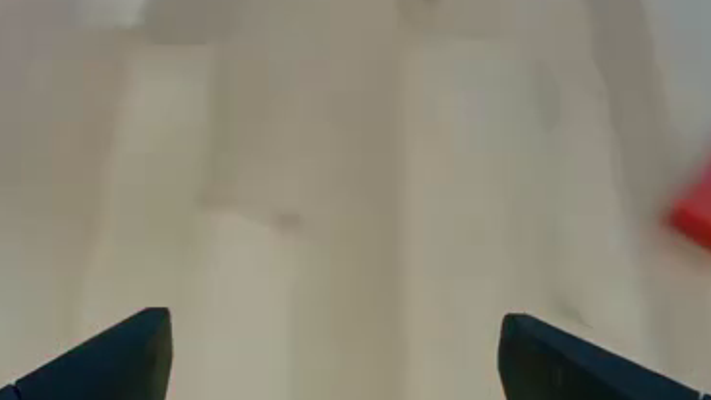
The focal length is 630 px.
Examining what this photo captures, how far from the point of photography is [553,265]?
270 millimetres

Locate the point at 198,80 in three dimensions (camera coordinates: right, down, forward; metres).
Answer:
(-0.083, -0.062, 0.321)

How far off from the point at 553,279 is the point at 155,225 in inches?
6.89

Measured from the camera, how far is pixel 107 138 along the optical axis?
30.5cm

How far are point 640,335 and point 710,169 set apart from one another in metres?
0.075

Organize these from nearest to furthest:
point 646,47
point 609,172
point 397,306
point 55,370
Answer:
1. point 55,370
2. point 397,306
3. point 609,172
4. point 646,47

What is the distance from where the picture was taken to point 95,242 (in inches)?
10.94

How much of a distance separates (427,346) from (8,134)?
0.236 metres

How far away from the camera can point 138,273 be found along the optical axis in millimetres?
271

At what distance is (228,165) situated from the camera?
0.296 m

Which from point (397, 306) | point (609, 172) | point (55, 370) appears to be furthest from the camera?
point (609, 172)

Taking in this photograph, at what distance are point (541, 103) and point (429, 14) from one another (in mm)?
76

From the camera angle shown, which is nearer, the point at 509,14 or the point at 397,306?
the point at 397,306

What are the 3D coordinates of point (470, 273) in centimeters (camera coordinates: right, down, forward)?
(4.7, 3.1, 26.9)

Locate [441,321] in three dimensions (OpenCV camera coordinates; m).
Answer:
(0.034, 0.050, 0.259)

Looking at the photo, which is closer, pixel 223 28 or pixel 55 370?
pixel 55 370

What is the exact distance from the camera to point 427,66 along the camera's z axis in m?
0.321

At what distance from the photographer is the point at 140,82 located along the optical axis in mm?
322

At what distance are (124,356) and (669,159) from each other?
0.273 metres

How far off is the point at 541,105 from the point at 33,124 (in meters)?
0.254

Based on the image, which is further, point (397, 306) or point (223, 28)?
point (223, 28)

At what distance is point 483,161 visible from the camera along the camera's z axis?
0.967 feet

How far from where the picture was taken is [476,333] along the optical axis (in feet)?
0.842
